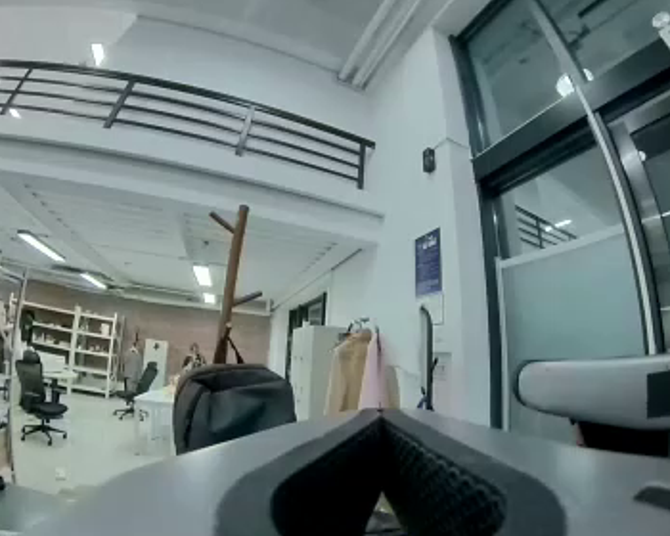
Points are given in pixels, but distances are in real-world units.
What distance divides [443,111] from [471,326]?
68.98 inches

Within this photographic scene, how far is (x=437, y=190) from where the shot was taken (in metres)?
2.068

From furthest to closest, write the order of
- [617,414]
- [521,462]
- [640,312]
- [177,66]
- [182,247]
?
[182,247]
[177,66]
[640,312]
[617,414]
[521,462]

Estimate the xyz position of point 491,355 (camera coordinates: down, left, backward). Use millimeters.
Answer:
(577, -1007, -1668)

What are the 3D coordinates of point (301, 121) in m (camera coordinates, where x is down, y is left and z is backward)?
(-1.651, 0.407, -3.089)

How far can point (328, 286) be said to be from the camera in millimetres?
4093

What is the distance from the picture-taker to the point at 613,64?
1081mm

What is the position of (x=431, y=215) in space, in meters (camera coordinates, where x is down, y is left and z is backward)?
(-0.405, -0.726, -2.085)

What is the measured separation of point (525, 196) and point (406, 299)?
46.73 inches

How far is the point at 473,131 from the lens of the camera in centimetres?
218.9

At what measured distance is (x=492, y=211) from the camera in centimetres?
196.6

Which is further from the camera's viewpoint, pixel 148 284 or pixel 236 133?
pixel 148 284

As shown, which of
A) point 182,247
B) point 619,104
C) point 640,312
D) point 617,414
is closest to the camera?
point 617,414

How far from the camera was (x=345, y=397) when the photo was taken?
1725 millimetres

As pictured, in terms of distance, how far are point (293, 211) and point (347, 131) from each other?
4.737 feet

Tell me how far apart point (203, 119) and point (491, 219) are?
2875mm

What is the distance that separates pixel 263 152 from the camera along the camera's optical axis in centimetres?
285.8

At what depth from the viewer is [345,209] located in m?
2.810

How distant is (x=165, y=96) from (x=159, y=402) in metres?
3.723

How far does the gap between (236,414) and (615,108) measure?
86.04 inches

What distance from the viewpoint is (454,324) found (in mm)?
1693

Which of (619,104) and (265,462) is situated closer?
(265,462)

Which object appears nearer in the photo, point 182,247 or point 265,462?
point 265,462
